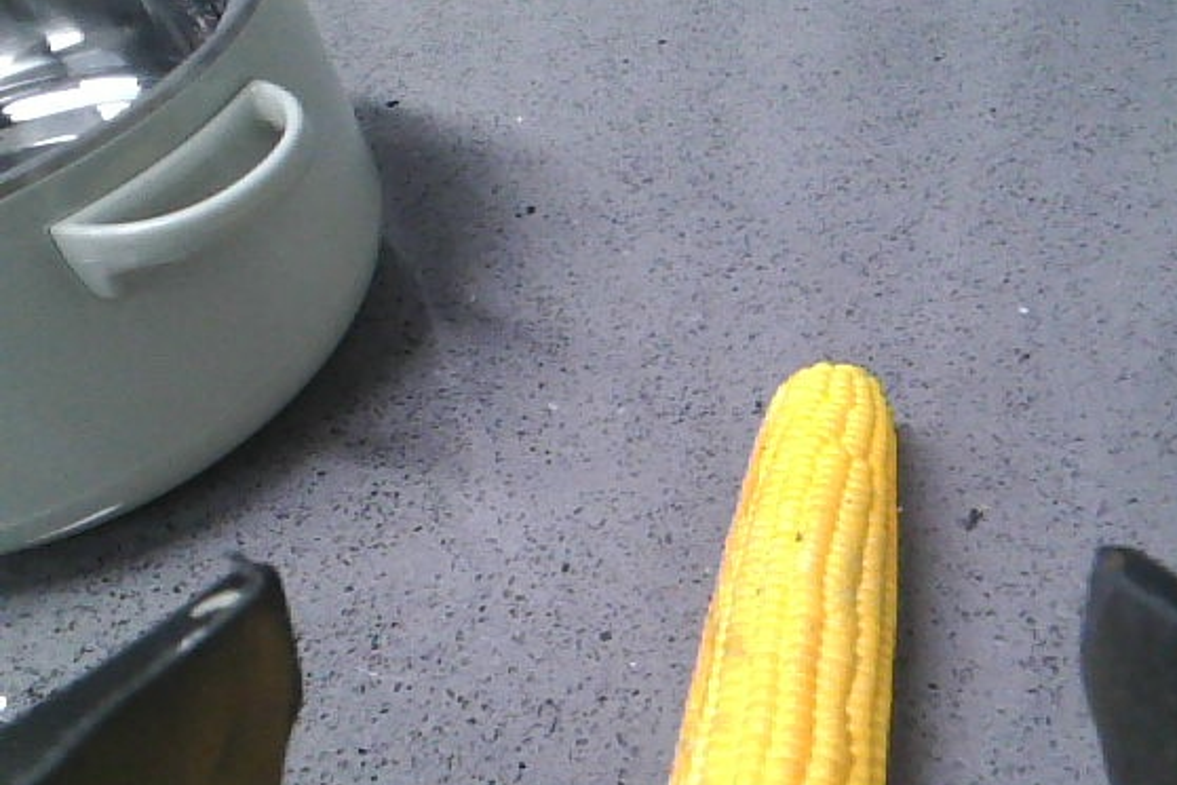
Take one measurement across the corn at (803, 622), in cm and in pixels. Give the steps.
True size ≈ 4.8 cm
Edges: (708, 616), (895, 629)
Size in pixels = √((895 - 708)² + (629 - 616)²) = 187 px
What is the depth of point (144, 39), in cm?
40.4
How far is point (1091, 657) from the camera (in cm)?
9.9
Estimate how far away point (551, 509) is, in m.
0.338
